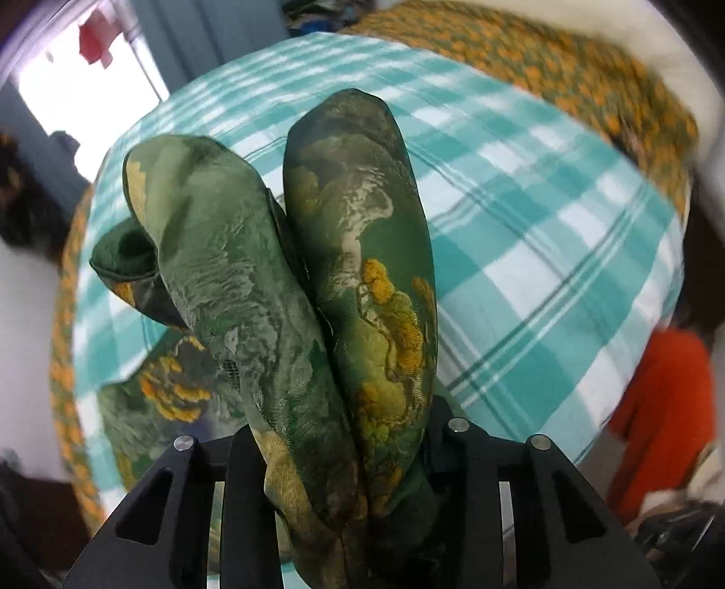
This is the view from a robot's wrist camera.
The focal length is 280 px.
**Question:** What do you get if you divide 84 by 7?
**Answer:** Dividing 84 by 7 gives 12.

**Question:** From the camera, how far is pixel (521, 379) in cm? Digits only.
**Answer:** 25.2

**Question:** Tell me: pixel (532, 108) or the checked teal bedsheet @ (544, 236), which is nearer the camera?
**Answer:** checked teal bedsheet @ (544, 236)

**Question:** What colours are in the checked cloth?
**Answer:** Teal and white.

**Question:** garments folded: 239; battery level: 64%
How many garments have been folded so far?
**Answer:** 239 garments

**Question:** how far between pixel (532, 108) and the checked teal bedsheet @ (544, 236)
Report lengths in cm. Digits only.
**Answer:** 44.2

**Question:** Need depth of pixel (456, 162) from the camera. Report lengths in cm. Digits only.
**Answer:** 39.2

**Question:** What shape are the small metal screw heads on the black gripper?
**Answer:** The screw heads are round.

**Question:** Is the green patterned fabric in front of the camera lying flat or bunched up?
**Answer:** It is bunched up, with parts sticking upwards.

